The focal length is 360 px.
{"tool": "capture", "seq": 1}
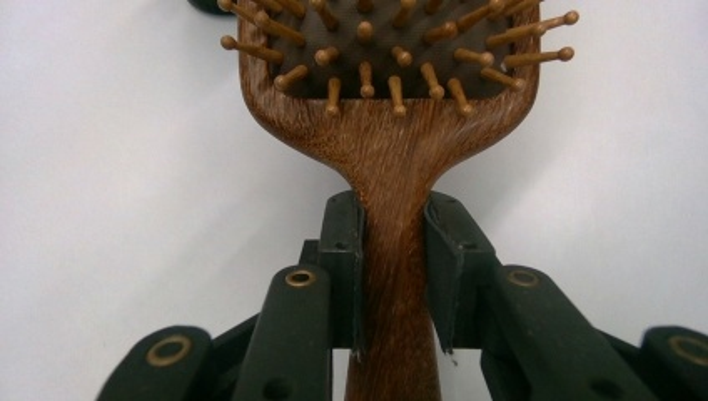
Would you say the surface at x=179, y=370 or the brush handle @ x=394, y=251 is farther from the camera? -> brush handle @ x=394, y=251
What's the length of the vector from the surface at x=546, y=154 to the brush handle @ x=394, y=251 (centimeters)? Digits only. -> 10.3
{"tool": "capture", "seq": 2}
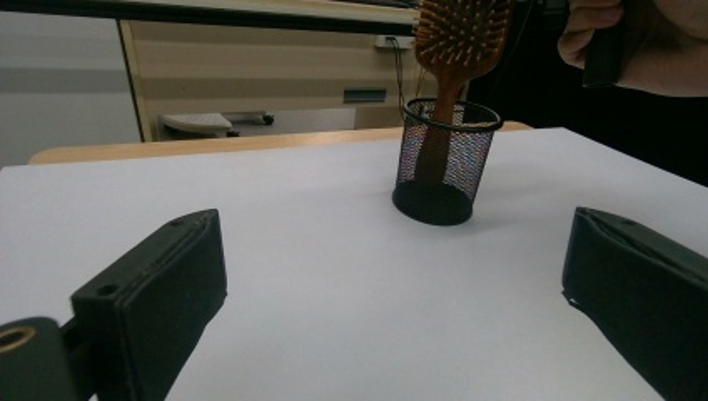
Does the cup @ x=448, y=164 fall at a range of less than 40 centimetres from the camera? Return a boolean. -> True
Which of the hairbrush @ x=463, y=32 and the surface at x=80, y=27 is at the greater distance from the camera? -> surface at x=80, y=27
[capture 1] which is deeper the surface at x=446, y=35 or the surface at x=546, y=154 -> surface at x=546, y=154
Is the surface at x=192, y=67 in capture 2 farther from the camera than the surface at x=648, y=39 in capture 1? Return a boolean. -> True
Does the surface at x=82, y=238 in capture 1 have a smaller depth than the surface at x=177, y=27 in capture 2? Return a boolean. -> True
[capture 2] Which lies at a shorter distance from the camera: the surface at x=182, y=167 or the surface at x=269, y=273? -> surface at x=269, y=273
